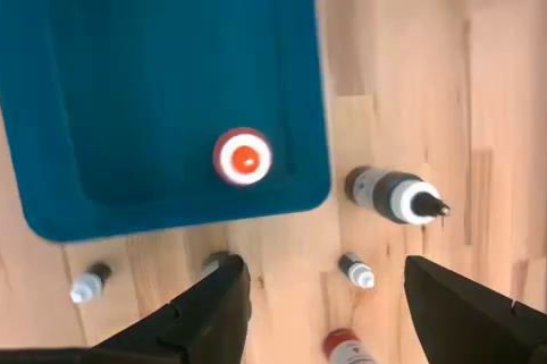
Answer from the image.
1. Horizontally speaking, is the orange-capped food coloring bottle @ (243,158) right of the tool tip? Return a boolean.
False
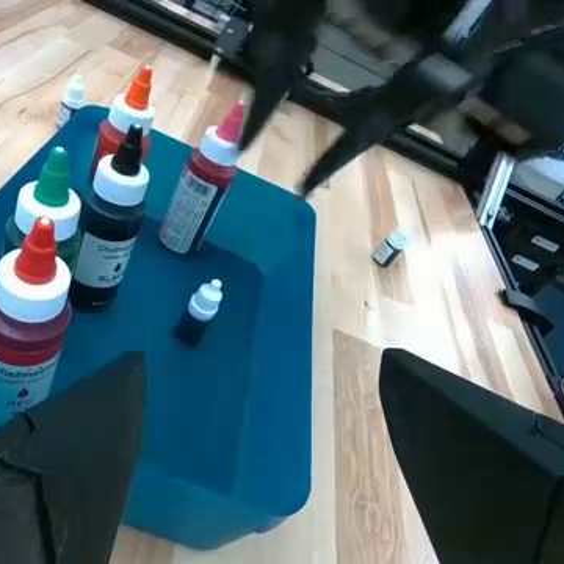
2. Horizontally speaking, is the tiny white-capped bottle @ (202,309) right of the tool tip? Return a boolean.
False
